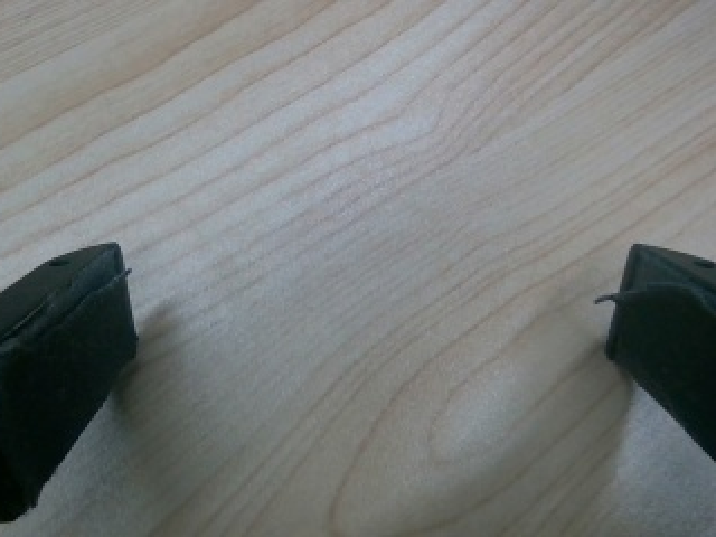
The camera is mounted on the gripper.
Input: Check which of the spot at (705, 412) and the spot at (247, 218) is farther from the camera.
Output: The spot at (247, 218).
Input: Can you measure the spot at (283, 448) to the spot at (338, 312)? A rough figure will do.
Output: 0.03 m.
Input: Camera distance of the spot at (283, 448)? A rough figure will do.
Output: 0.09 m.
